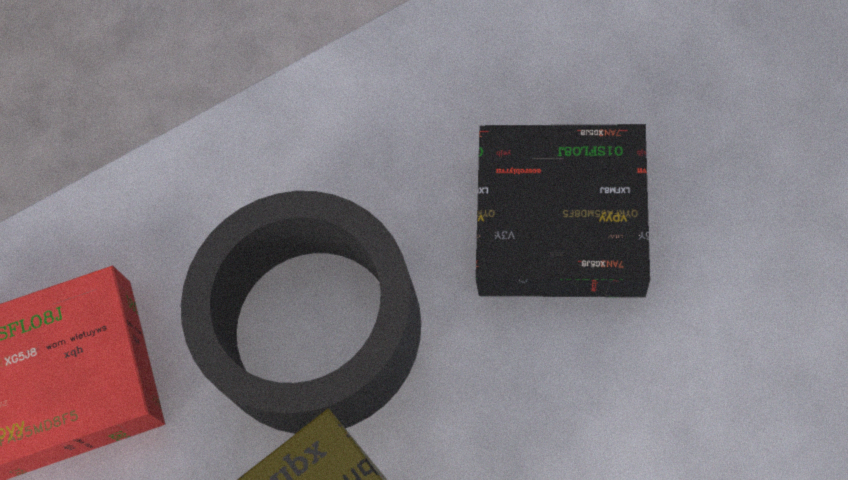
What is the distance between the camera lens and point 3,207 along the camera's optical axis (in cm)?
164.8

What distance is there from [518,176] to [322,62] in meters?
0.131

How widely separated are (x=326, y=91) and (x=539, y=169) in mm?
126

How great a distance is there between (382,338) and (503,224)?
3.20 inches

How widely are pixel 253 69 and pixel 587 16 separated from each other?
114.5 centimetres

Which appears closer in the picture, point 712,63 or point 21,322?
point 21,322

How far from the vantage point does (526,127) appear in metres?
0.550

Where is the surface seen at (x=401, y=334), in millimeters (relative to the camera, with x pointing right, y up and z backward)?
(-10, -41, -499)

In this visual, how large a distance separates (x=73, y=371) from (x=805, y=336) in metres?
0.334

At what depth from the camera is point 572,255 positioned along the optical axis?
526 mm

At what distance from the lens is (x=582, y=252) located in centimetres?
52.6

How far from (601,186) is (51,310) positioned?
26.2 cm

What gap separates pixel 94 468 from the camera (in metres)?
0.541

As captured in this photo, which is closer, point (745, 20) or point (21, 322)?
point (21, 322)

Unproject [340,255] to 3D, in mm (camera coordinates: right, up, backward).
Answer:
(-41, -8, -565)

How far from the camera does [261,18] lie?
5.627 feet

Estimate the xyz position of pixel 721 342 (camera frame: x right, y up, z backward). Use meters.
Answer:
(0.136, -0.047, -0.533)

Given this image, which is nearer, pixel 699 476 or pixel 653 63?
pixel 699 476

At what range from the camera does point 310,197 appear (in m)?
0.526

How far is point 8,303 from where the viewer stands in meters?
0.545

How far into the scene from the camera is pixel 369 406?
523mm
